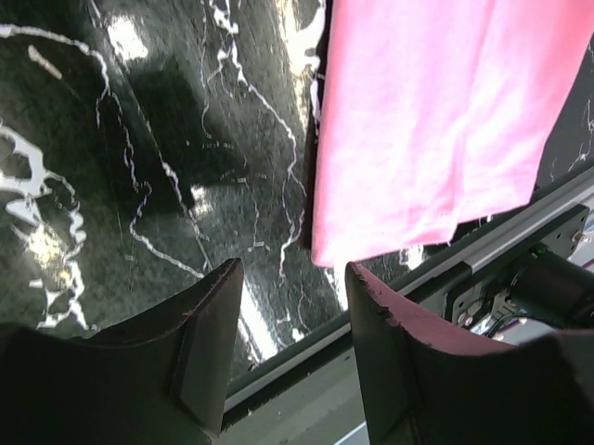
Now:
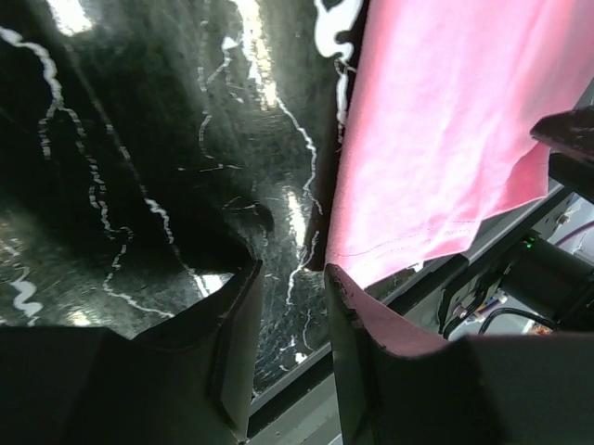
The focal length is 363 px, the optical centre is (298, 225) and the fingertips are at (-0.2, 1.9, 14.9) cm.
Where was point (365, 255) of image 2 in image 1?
[347, 233]
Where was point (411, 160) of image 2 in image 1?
[381, 152]
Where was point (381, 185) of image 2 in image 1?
[355, 172]
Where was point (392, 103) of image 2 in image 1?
[354, 102]
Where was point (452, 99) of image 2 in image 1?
[415, 103]
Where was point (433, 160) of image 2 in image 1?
[405, 155]
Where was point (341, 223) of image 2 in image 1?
[321, 202]
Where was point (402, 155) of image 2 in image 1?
[371, 146]
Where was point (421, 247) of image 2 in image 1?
[403, 235]
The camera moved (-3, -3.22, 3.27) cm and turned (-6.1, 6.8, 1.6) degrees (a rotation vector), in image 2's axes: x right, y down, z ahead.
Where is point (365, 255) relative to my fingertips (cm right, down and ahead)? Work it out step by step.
Same point in image 1: (347, 233)
Lens distortion: small
Without the rotation = (347, 233) rotated by (6.1, -6.8, -1.6) degrees = (303, 194)
Disparity in x = 303 - 365 = -62 px
Pixels from centre = 303 - 298 = 5 px
Depth = (focal length × move right - pixels from centre × move ahead) / disparity = (363 × (-3) - 5 × 3.27) / (-62) = (-1089 - 16.35) / (-62) = -1105.35 / (-62) = 17.8 cm
Right of the camera = (x - centre x) × depth / focal length = (365 - 298) × 17.8 / 363 = 3.3 cm
Down from the camera = (y - centre y) × depth / focal length = (255 - 225) × 17.8 / 363 = 1.5 cm
From the fingertips = (right, down, depth) - fingertips = (3.3, 1.5, 17.8) - (-0.2, 1.9, 14.9) = (3.5, -0.4, 2.9) cm
Would closing now pinch that exact spot? no
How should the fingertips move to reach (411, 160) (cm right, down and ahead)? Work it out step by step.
Same point in image 1: (381, 152)
Lens distortion: small
Without the rotation = (381, 152) rotated by (6.1, -6.8, -1.6) degrees = (336, 111)
Disparity in x = 336 - 411 = -75 px
Pixels from centre = 336 - 298 = 38 px
Depth = (focal length × move right - pixels from centre × move ahead) / disparity = (363 × (-3) - 38 × 3.27) / (-75) = (-1089 - 124.26) / (-75) = -1213.26 / (-75) = 16.2 cm
Right of the camera = (x - centre x) × depth / focal length = (411 - 298) × 16.2 / 363 = 5.0 cm
Down from the camera = (y - centre y) × depth / focal length = (160 - 225) × 16.2 / 363 = -2.9 cm
From the fingertips = (right, down, depth) - fingertips = (5.0, -2.9, 16.2) - (-0.2, 1.9, 14.9) = (5.2, -4.8, 1.3) cm
Would closing now pinch that exact spot? no
